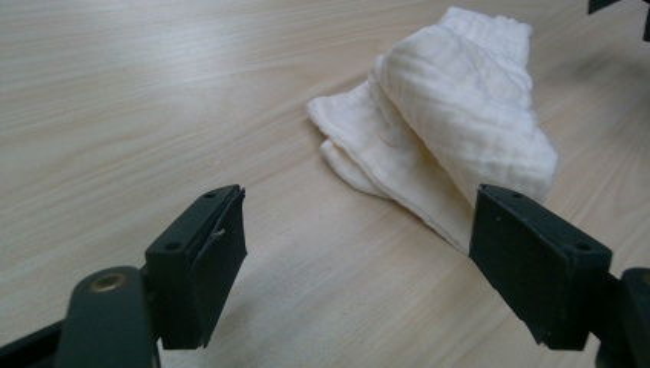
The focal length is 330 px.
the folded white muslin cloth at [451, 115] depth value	15.0 centimeters
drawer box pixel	Not in the image
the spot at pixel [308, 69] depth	21.4 centimeters
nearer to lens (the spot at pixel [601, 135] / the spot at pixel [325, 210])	The spot at pixel [325, 210]
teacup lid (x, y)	No teacup lid in view
